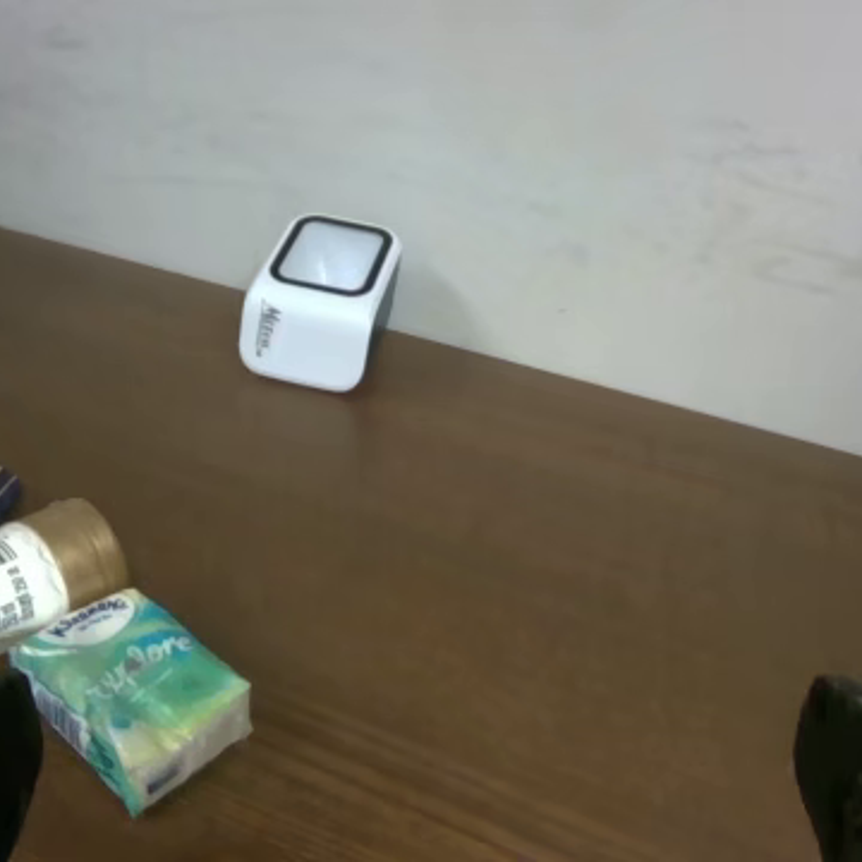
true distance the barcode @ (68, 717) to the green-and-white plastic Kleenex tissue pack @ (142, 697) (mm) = 25
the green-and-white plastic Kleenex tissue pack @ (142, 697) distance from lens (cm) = 26.4
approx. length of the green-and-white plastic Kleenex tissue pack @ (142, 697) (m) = 0.076
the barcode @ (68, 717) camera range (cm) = 26.1
